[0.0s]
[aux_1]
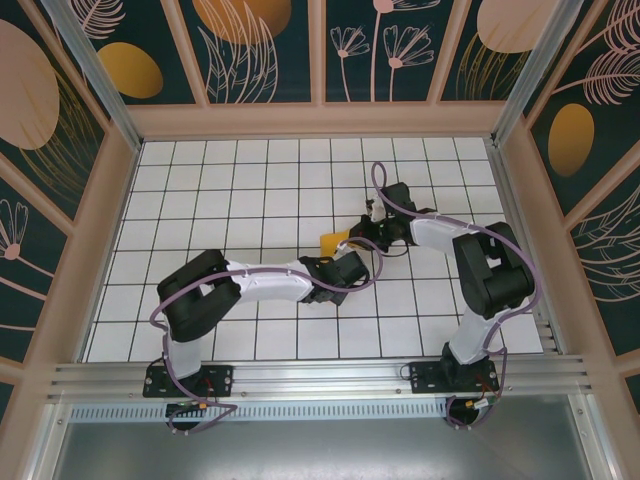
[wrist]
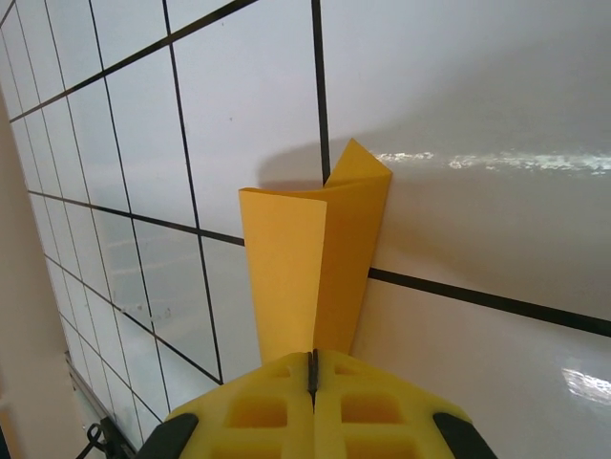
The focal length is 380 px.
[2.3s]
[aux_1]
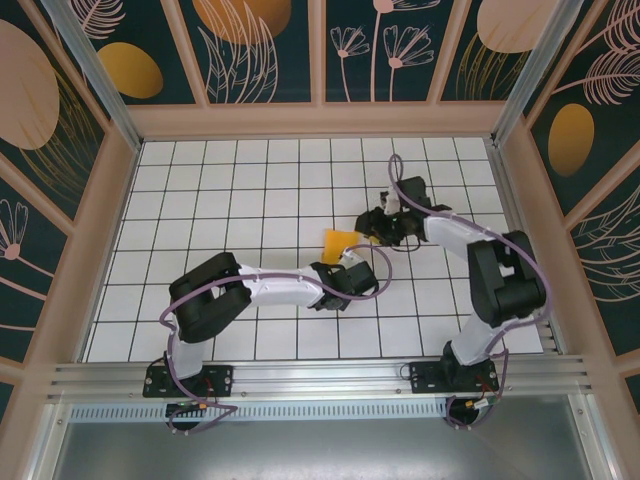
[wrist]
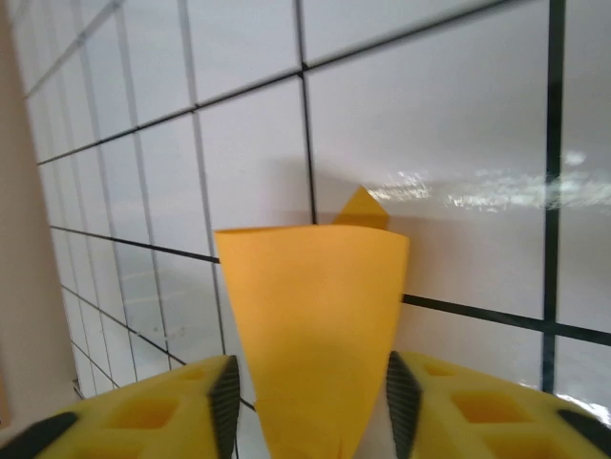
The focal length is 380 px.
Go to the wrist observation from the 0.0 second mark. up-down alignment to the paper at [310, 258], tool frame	Up: 1.1 cm.
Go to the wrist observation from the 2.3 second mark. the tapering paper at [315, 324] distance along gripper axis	6.1 cm.
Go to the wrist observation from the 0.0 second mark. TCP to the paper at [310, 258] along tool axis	3.6 cm.
